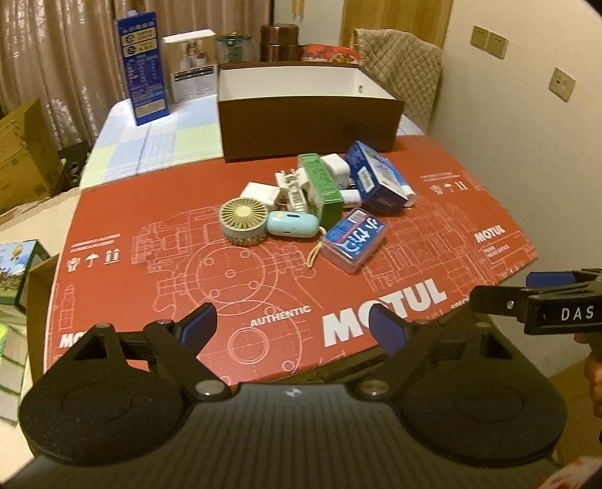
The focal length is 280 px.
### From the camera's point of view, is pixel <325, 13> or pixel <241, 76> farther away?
Pixel <325, 13>.

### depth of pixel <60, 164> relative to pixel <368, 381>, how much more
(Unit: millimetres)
945 mm.

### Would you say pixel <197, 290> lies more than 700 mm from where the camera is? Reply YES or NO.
NO.

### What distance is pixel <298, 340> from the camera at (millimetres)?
287 mm.

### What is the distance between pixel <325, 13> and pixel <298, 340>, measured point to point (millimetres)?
1083 mm.

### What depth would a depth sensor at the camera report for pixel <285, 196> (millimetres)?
402 mm.

